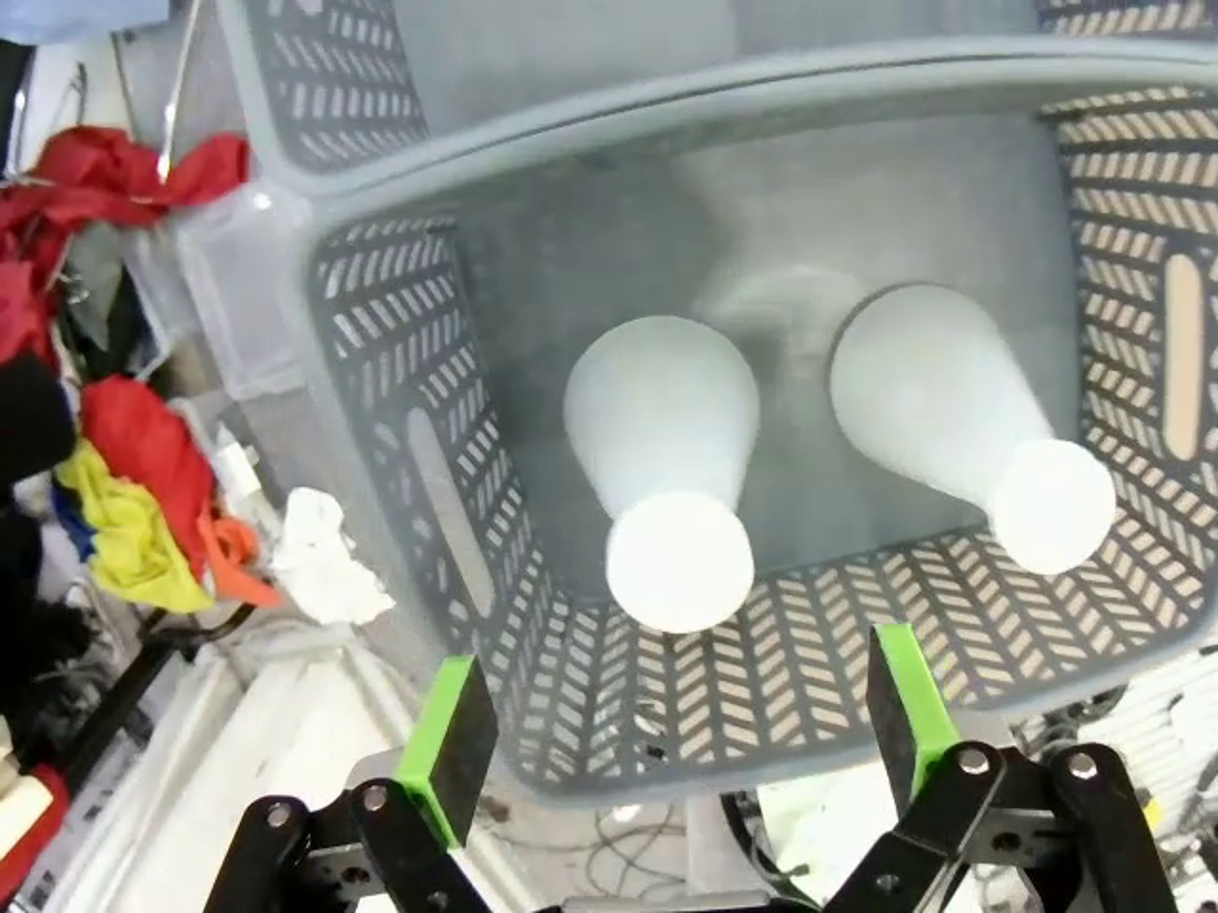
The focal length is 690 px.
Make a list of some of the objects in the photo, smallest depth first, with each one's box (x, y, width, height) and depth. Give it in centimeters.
- gray plastic basket: [219, 0, 818, 196]; 18.9 cm
- white bottle: [563, 316, 196, 317]; 22.5 cm
- white bottle: [830, 283, 285, 291]; 23.4 cm
- gray plastic basket: [285, 38, 933, 765]; 26.6 cm
- red cloth: [0, 127, 249, 238]; 94.8 cm
- red cloth: [80, 377, 133, 203]; 108.3 cm
- yellow cloth: [55, 437, 158, 175]; 109.6 cm
- clear plastic container: [173, 181, 130, 220]; 113.6 cm
- clear plastic container: [120, 224, 80, 155]; 113.9 cm
- crumpled white tissue: [270, 487, 124, 137]; 133.8 cm

